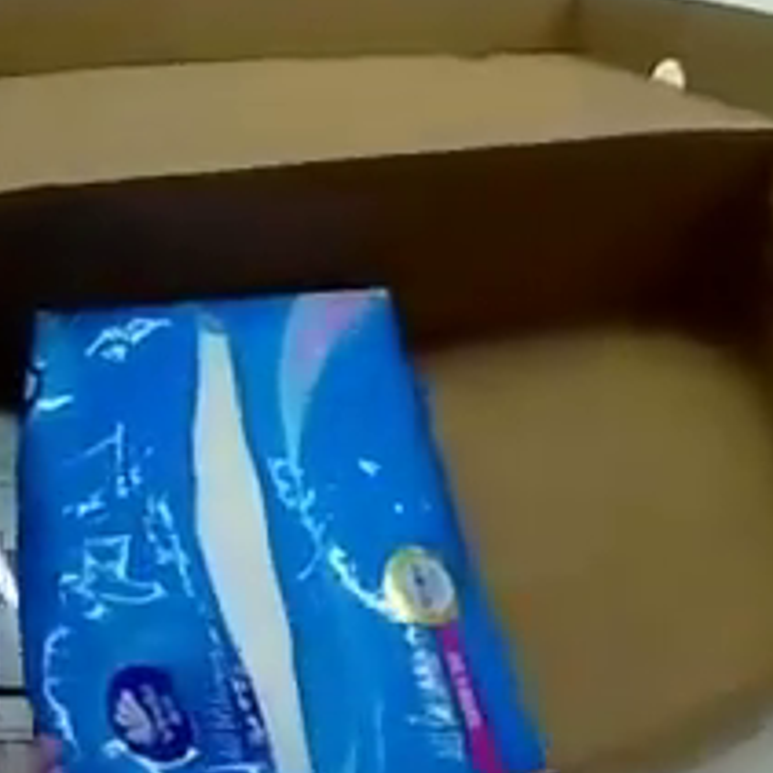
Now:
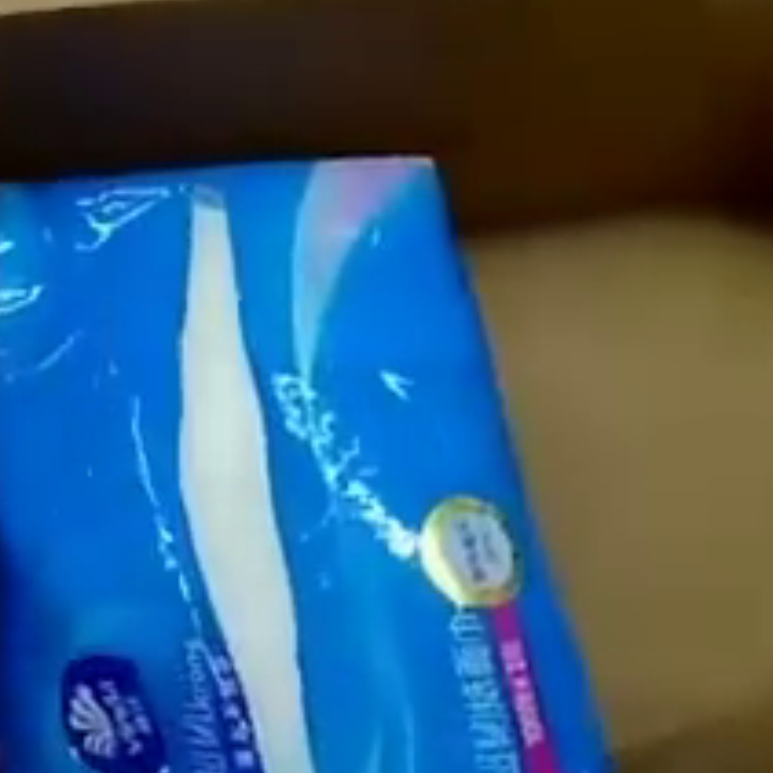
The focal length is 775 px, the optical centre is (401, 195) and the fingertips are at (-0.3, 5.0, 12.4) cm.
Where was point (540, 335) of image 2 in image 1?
[482, 424]
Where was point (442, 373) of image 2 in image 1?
[401, 456]
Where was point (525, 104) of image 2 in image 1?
[465, 240]
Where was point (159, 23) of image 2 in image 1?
[166, 191]
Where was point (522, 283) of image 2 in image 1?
[466, 383]
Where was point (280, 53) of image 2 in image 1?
[266, 210]
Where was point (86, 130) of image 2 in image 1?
[108, 267]
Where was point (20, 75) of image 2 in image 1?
[59, 228]
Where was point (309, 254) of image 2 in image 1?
[293, 368]
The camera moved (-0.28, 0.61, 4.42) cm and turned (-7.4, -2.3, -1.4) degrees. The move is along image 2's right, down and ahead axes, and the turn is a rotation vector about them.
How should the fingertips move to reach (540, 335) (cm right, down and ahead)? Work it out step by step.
Match in image 1: (482, 424)
Lens distortion: small
Without the rotation = (482, 424) rotated by (7.4, 2.3, 1.4) degrees = (507, 322)
Shift in x = 507 - 540 = -33 px
Pixels from centre = 507 - 401 = 106 px
Depth = (focal length · move right - pixels from centre · move ahead) / shift = (775 · (-0.28) - 106 · 4.42) / (-33) = (-217 - 468.52) / (-33) = -685.52 / (-33) = 20.8 cm
Right of the camera = (x - centre x) · depth / focal length = (540 - 401) · 20.8 / 775 = 3.7 cm
Down from the camera = (y - centre y) · depth / focal length = (335 - 195) · 20.8 / 775 = 3.8 cm
From the fingertips = (right, down, depth) - fingertips = (3.7, 3.8, 20.8) - (-0.3, 5.0, 12.4) = (4.0, -1.2, 8.4) cm
Is that point where the fingertips would close? no
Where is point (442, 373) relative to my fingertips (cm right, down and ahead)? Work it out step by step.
Match in image 1: (401, 456)
Lens distortion: too large to triangulate
Depth by eye ≈ 13.5 cm
Right of the camera = (x - centre x) · depth / focal length = (442 - 401) · 13.5 / 775 = 0.7 cm
Down from the camera = (y - centre y) · depth / focal length = (373 - 195) · 13.5 / 775 = 3.1 cm
From the fingertips = (right, down, depth) - fingertips = (0.7, 3.1, 13.5) - (-0.3, 5.0, 12.4) = (1.0, -1.9, 1.1) cm
Is that point where the fingertips would close? no
